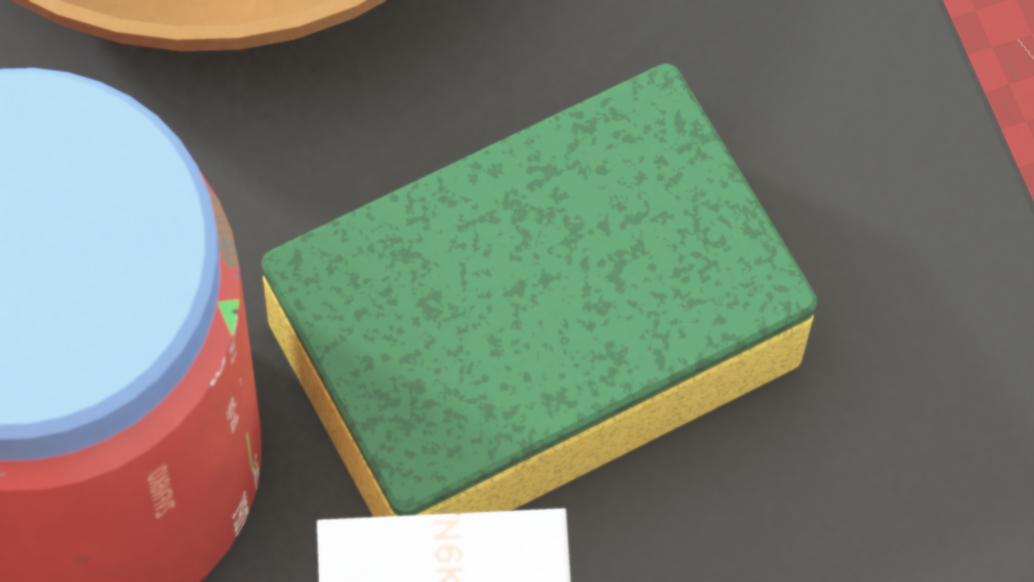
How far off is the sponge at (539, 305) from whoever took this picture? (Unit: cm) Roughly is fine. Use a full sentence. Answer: The image puts the sponge at (539, 305) at a depth of 70 centimeters.
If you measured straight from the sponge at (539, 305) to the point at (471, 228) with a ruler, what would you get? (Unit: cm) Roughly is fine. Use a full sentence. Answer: distance from the sponge at (539, 305) to the point at (471, 228) is roughly 2 centimeters
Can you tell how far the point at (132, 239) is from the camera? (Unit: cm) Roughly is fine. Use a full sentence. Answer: The point at (132, 239) lies at roughly 62 centimeters from the camera.
